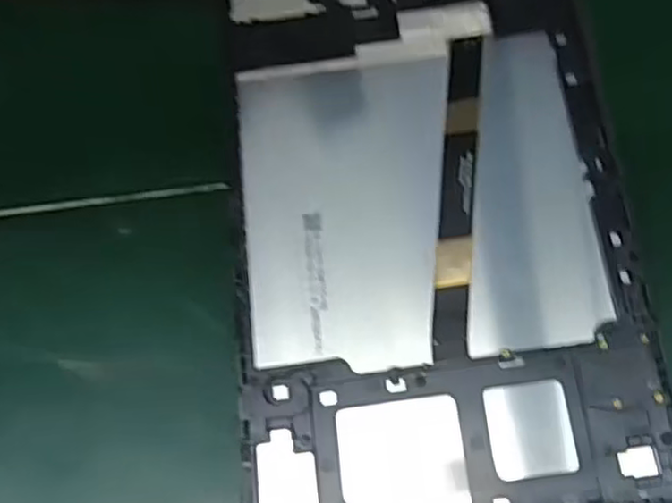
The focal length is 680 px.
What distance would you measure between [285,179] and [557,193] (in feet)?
0.351

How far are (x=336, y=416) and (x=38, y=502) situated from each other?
5.33 inches

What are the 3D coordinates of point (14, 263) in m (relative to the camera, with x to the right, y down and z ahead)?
(-0.143, 0.008, 0.330)

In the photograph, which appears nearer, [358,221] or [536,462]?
[536,462]

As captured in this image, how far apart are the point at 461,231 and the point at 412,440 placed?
8.2cm

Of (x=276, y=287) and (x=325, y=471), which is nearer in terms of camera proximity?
(x=325, y=471)

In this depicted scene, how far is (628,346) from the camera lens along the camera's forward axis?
0.739ft

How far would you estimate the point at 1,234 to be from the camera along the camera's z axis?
0.335 meters

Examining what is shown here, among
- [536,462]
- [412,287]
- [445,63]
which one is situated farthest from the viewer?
[445,63]

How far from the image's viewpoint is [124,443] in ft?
0.935

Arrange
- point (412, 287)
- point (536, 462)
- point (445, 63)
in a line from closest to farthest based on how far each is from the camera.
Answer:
point (536, 462)
point (412, 287)
point (445, 63)

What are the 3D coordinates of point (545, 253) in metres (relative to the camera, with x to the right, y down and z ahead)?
(0.080, 0.001, 0.248)

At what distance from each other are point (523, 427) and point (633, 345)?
0.161ft

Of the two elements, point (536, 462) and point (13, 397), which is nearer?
point (536, 462)

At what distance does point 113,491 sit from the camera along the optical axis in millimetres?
276

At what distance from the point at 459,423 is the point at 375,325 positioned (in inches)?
1.87

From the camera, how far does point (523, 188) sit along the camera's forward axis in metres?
0.262

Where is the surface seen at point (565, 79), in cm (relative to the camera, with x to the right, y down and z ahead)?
(9.5, -6.8, 27.8)

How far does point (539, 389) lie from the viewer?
226 millimetres

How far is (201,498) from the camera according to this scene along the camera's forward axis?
0.888 ft

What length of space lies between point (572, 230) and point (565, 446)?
8.3cm

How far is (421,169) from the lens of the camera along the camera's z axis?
0.881ft

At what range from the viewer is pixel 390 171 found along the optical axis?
27.1 centimetres
